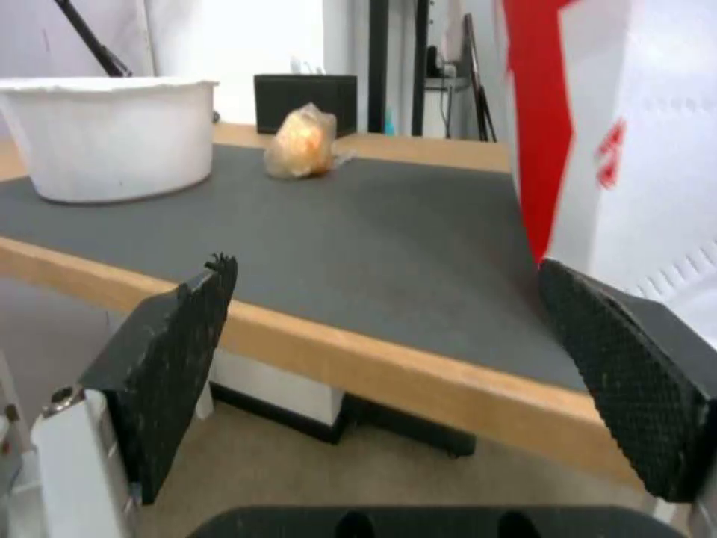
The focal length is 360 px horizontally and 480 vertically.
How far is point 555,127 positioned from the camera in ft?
0.668

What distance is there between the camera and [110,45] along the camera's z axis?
1.030m

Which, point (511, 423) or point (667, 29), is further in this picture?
point (511, 423)

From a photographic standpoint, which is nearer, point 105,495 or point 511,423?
point 105,495

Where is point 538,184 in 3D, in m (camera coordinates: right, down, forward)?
(0.111, -0.038, 0.224)

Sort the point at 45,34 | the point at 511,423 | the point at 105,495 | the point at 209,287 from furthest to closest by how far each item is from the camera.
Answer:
the point at 45,34, the point at 511,423, the point at 209,287, the point at 105,495

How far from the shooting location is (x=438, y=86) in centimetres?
192.9

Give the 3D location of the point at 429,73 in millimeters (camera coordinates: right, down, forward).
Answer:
(396, -814, 2055)

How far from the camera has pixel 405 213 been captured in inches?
15.85

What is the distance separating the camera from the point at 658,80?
0.544 feet

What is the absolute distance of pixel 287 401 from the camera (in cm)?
123.2

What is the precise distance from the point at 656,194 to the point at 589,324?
0.118 metres

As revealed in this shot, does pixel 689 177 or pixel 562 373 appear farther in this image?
pixel 562 373

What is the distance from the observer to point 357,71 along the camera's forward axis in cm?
106.4

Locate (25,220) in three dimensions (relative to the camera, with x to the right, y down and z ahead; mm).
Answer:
(-363, -37, 393)

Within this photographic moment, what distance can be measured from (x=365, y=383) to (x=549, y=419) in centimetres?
10.4

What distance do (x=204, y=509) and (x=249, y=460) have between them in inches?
6.42

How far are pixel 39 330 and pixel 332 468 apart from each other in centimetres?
90.7

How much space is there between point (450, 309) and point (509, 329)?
0.039 meters

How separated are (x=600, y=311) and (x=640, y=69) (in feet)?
0.411

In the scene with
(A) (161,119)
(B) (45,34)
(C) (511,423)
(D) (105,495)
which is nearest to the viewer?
(D) (105,495)

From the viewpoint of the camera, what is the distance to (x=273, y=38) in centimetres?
90.7

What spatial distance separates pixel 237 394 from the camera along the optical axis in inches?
51.43
